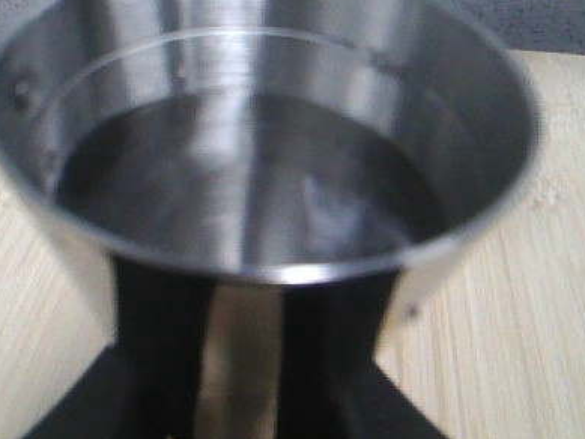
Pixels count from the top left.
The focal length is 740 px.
Measure the surface at (229, 140) to the surface at (238, 245), straight line. Use centimeters. Digits only.
Answer: 1.3
Find the distance between the surface at (196, 3) and the camera. Use centimeters. Digits only.
Answer: 8.1
Depth estimate for the surface at (84, 107), please. Use centimeters. Digits only.
Answer: 7.7
Farther one, the surface at (2, 12) or the surface at (572, 202)?
Answer: surface at (2, 12)
